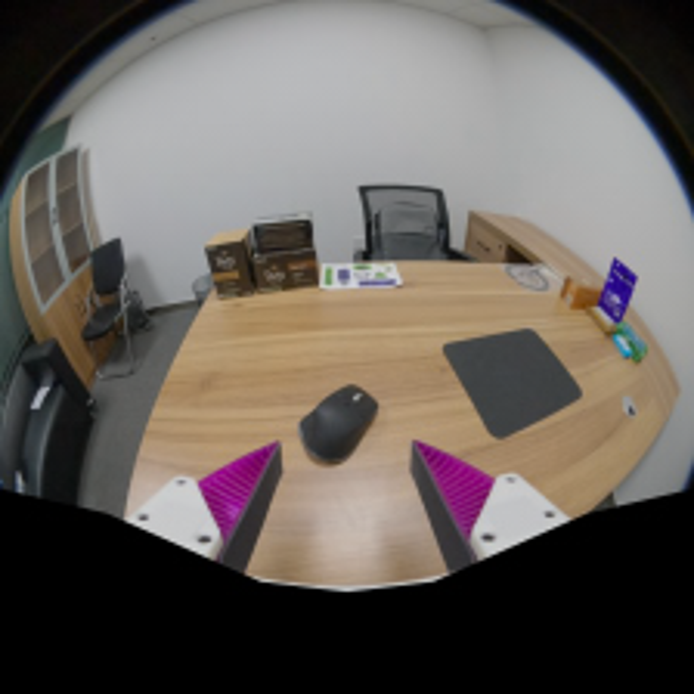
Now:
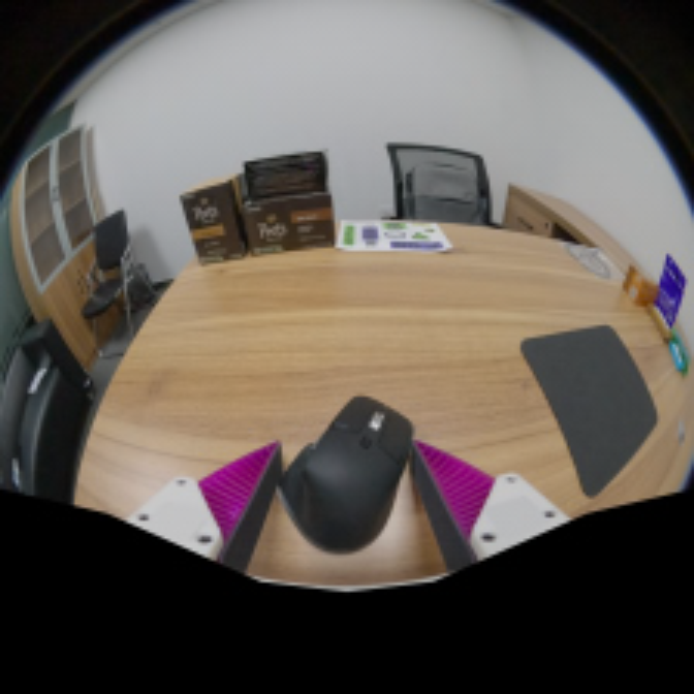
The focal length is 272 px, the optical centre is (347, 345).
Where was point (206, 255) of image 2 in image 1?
[223, 292]
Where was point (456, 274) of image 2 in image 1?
[403, 303]
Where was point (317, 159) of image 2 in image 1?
[305, 224]
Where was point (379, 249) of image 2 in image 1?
[350, 287]
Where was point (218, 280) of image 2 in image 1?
[237, 312]
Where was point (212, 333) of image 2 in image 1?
[241, 348]
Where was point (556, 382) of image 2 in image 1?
[467, 368]
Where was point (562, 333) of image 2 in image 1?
[479, 337]
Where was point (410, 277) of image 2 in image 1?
[370, 307]
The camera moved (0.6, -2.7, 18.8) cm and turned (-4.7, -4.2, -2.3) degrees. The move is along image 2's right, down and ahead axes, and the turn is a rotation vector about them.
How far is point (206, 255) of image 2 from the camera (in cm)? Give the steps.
Same point in image 1: (223, 292)
Lens distortion: too large to triangulate
Depth by eye ≈ 42.2 cm
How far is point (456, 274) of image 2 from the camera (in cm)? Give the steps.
Same point in image 1: (403, 303)
Lens distortion: too large to triangulate
Depth by eye ≈ 37.4 cm
